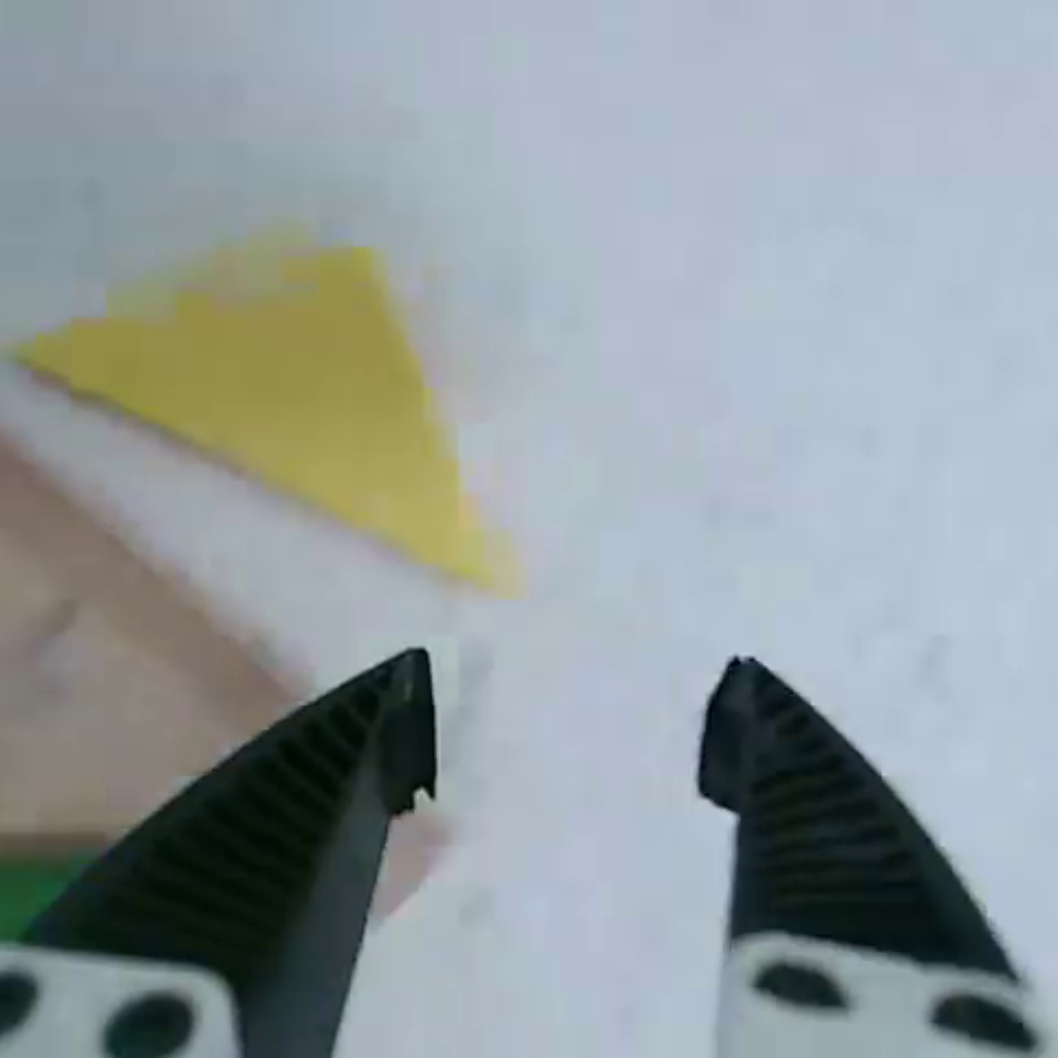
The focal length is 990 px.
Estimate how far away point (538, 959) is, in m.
0.20
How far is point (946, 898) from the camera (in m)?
0.09
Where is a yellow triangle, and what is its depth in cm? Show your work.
Position in the image: (270, 358)
Edges: (260, 476), (370, 253)
Apparent span = sqrt((370 - 260)^2 + (476 - 253)^2) = 249 px
True span ≈ 4.5 cm
Depth = focal length * true span / apparent span = 990 * 4.5 / 249 = 17.9 cm
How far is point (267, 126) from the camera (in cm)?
18.5
